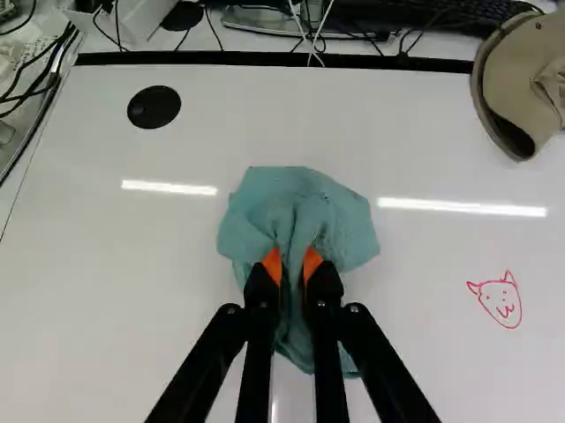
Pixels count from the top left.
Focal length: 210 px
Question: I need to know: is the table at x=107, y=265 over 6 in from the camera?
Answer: yes

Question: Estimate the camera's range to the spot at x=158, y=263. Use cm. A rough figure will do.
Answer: 28 cm

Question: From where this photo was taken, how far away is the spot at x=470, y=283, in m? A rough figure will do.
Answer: 0.27 m

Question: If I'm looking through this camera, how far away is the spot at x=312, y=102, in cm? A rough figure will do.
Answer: 35 cm

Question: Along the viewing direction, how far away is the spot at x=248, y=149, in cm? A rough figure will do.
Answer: 33 cm

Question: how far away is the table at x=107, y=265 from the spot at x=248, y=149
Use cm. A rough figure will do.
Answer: 25 cm

